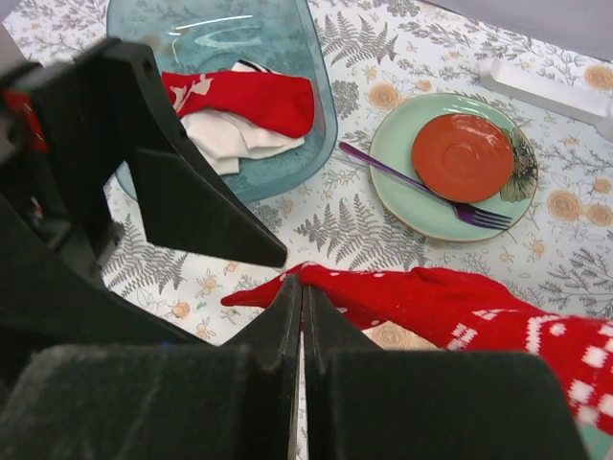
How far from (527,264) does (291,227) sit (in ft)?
0.91

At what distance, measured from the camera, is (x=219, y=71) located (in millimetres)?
496

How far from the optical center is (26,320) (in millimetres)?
95

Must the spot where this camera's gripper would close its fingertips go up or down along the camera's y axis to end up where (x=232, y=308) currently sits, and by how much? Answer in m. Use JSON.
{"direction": "down", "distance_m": 0.065}

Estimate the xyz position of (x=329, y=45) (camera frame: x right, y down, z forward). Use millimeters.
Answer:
(32, -273, 541)

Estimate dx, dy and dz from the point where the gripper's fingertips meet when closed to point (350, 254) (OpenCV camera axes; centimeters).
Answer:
(5.2, 0.4, 29.3)

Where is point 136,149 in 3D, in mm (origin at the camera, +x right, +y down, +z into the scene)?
(-76, -38, 167)

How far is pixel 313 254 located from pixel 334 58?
0.29 m

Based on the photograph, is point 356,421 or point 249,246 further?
point 249,246

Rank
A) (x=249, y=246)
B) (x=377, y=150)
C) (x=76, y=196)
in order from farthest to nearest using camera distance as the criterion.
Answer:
(x=377, y=150)
(x=249, y=246)
(x=76, y=196)

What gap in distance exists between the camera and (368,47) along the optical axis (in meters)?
0.54

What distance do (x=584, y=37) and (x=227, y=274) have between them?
0.57m

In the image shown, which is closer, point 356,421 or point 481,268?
point 356,421

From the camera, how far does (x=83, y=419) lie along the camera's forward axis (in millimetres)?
30

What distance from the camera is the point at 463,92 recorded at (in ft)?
1.66

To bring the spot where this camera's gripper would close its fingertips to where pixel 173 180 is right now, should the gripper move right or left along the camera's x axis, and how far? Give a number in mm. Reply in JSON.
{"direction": "left", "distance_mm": 61}

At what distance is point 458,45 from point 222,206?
0.50 meters

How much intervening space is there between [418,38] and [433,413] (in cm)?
60.4

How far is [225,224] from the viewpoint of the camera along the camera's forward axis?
0.627 feet

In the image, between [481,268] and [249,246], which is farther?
[481,268]

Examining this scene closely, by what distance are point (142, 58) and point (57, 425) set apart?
15.4 cm

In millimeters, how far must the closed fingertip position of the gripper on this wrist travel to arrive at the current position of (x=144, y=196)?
94

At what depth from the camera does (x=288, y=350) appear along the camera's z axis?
0.249ft

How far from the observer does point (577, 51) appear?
524 mm

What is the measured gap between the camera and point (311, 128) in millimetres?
485

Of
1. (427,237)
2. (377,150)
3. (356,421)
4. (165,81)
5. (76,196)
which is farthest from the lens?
(165,81)

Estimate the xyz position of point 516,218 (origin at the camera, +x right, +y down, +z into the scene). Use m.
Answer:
(0.236, -0.017, 0.419)
